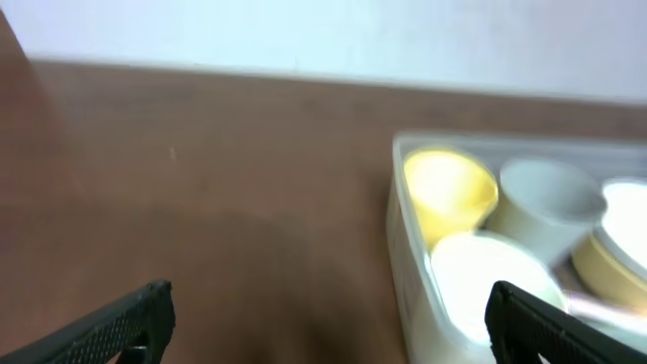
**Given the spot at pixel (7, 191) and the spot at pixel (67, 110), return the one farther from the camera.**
the spot at pixel (67, 110)

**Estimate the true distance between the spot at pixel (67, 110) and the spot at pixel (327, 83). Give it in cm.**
approx. 40.1 cm

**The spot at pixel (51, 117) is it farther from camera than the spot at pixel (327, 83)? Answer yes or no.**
no

